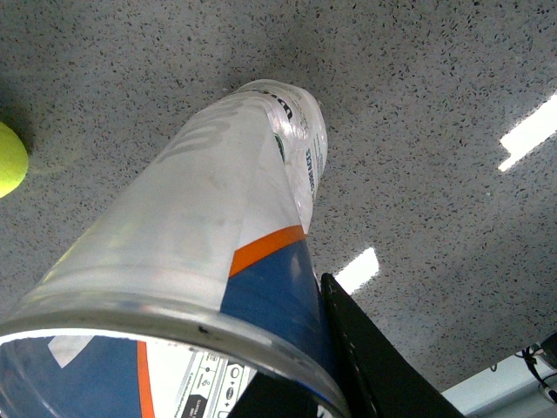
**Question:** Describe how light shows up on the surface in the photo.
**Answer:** Bright white reflections of light show on the right side of the shiny surface.

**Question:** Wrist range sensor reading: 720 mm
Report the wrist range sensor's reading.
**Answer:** 720 mm

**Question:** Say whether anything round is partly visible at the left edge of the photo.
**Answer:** Yes, a round yellow-green ball is partly visible there.

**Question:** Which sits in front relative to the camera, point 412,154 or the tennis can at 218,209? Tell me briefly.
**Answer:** The tennis can at 218,209 is closer to the camera.

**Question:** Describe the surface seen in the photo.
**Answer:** It is a smooth grey floor with dark speckles.

